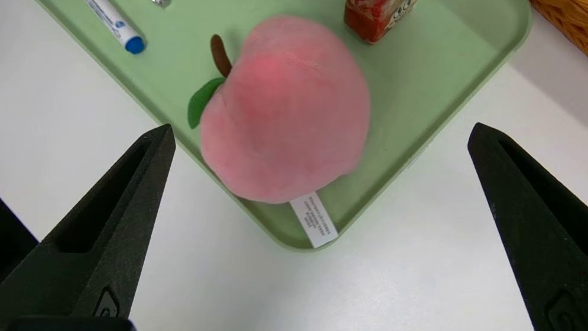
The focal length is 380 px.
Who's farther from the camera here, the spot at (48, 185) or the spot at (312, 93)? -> the spot at (48, 185)
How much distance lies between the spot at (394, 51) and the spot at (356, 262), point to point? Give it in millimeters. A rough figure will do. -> 165 millimeters
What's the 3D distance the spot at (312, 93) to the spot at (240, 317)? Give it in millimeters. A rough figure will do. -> 183 millimeters
